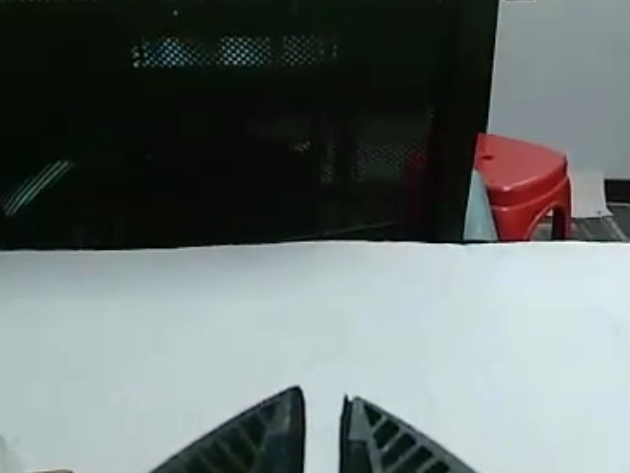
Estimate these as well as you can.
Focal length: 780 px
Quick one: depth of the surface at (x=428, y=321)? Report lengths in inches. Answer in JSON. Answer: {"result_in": 16.2}
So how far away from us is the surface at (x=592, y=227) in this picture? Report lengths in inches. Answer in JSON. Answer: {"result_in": 88.1}
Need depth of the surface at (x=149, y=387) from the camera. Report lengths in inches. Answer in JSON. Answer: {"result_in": 14.5}
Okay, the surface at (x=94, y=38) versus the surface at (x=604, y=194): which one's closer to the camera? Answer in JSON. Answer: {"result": "surface at (x=94, y=38)"}
